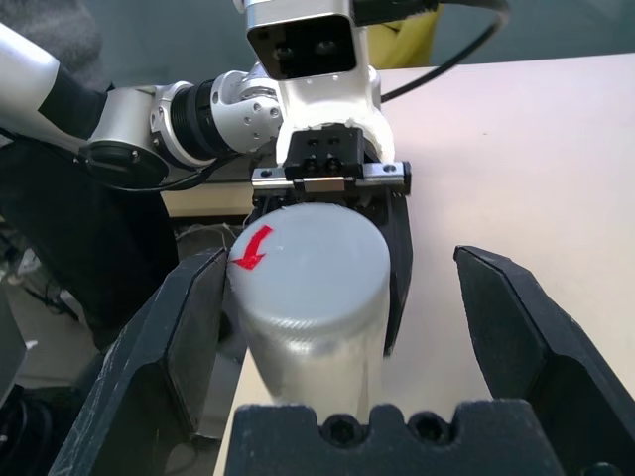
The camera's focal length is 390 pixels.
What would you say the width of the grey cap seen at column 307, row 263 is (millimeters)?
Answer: 49 mm.
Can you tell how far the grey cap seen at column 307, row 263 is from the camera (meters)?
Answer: 0.119 m.
